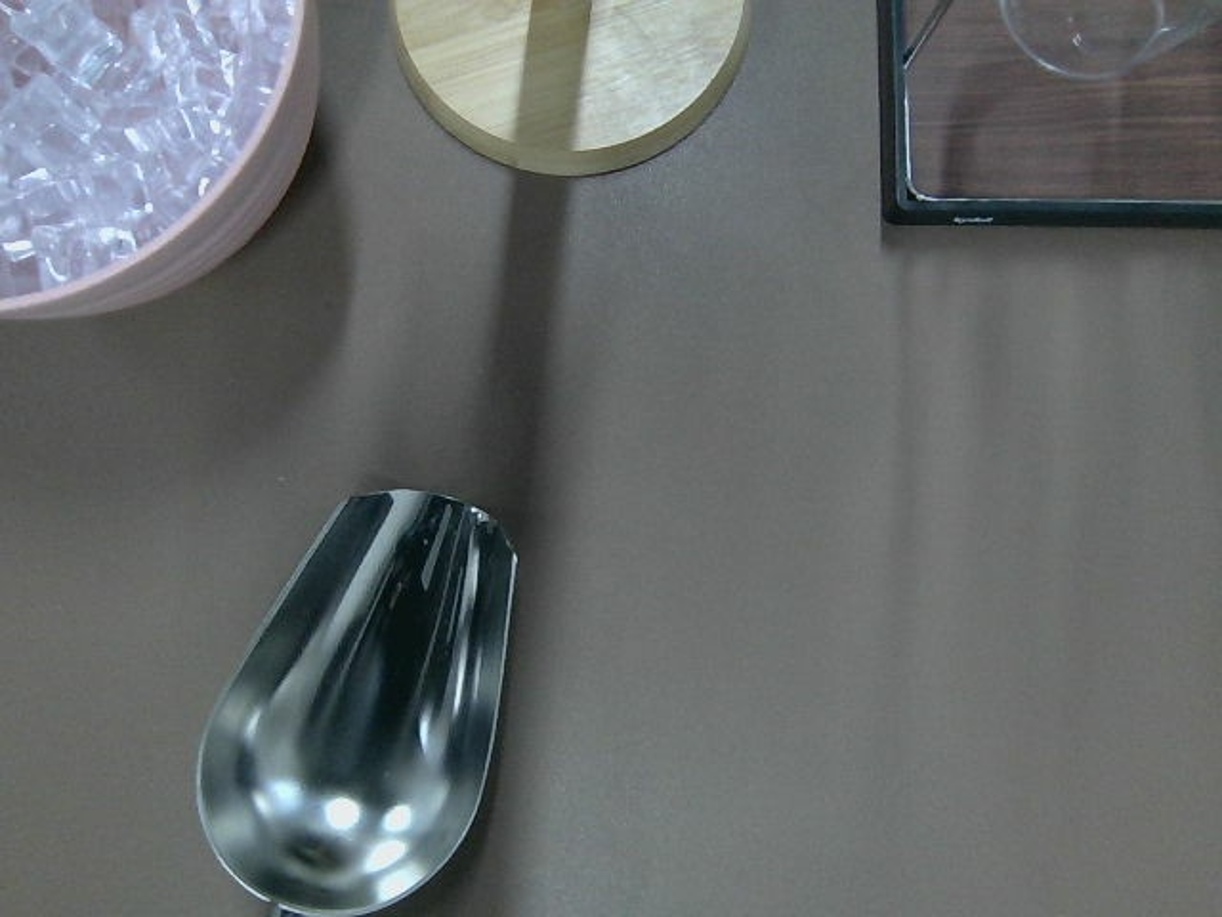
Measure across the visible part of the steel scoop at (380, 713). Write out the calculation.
True span ≈ 9.8 cm
Edges: (254, 641), (489, 776)
Span in the image = √((489 − 254)² + (776 − 641)²) = 271 px
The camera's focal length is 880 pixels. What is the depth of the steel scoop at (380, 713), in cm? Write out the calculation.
Distance = focal length × true span ÷ span in the image = 880 × 9.8 ÷ 271 = 31.8 cm
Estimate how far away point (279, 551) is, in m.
0.350
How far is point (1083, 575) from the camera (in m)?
0.350
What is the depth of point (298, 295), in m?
0.360
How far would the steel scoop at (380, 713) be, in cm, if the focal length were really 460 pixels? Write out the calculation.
Distance = focal length × true span ÷ span in the image = 460 × 9.8 ÷ 271 = 16.6 cm
